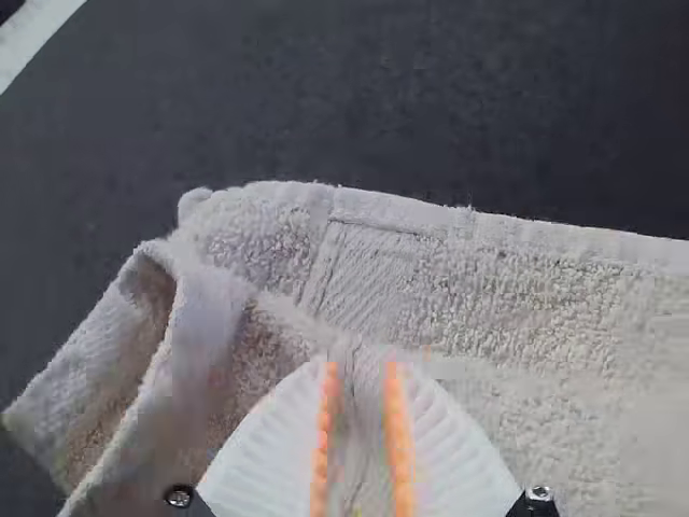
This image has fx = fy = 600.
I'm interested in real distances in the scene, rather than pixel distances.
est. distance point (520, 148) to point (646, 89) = 5 centimeters
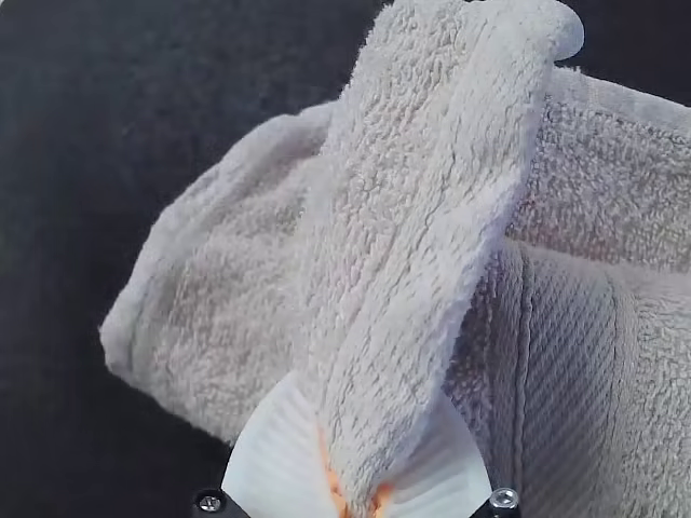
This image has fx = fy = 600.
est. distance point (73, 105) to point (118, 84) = 3 centimeters
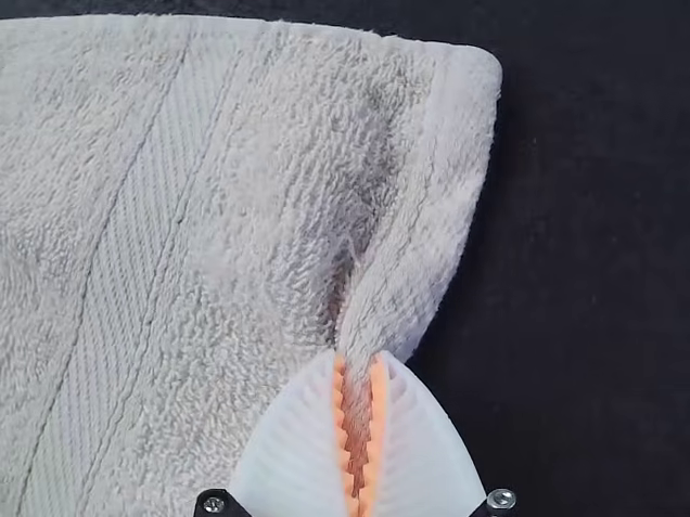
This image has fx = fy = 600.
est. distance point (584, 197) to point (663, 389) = 5 centimeters
